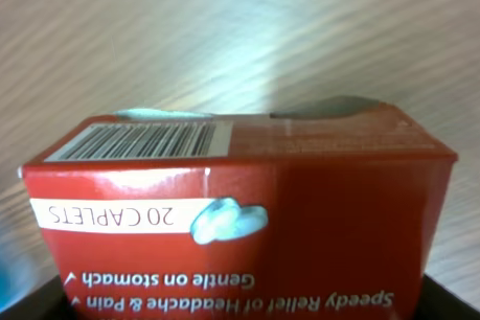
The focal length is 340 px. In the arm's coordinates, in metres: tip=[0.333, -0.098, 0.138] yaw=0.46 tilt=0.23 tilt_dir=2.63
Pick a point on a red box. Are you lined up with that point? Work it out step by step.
Red box: at (234, 215)
Where the gripper would land: (270, 133)
Offset right in the image ≈ 0.004 m
Offset up in the image ≈ 0.031 m (as if seen from straight overhead; perspective puts the point's pixel below the landing spot)
Image right, in the arm's axes = (cos(yaw), sin(yaw)) = (cos(0.46), sin(0.46)) = (0.896, 0.444)
Image up, in the arm's axes = (-sin(yaw), cos(yaw)) = (-0.444, 0.896)
Move = offset right × image right + offset up × image up = 0.004 × (0.896, 0.444) + 0.031 × (-0.444, 0.896) = (-0.010, 0.030) m
Goal = tip + move = (0.333, -0.098) + (-0.010, 0.030) = (0.323, -0.068) m
Length of the move = √((-0.010)² + 0.030²) = 0.032 m
Lined up (within 0.02 m)? 0.032 ≥ 0.02, so no
